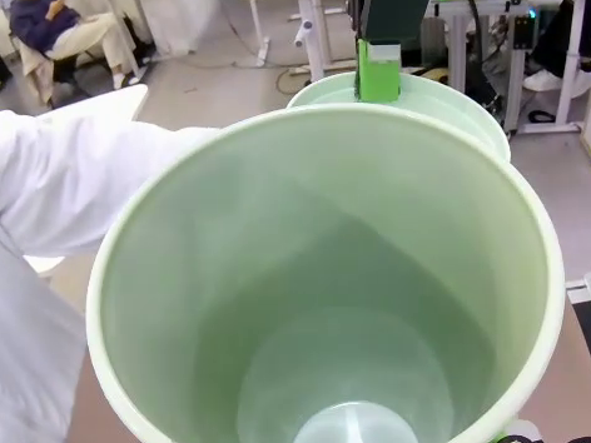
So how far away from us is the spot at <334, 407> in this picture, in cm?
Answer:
The spot at <334, 407> has a depth from the camera of 17.7 centimetres.
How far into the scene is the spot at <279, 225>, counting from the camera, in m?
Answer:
The spot at <279, 225> lies at roughly 0.137 metres from the camera.
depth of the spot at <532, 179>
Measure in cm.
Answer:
In camera coordinates, the spot at <532, 179> has a depth of 181.9 centimetres.
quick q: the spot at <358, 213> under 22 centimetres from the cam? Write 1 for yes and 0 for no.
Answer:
1
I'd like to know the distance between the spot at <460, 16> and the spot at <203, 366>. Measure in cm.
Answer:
The 3D distance between the spot at <460, 16> and the spot at <203, 366> comes to 182.7 centimetres.
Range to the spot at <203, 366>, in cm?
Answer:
The estimated depth of the spot at <203, 366> from the camera is 13.0 centimetres.
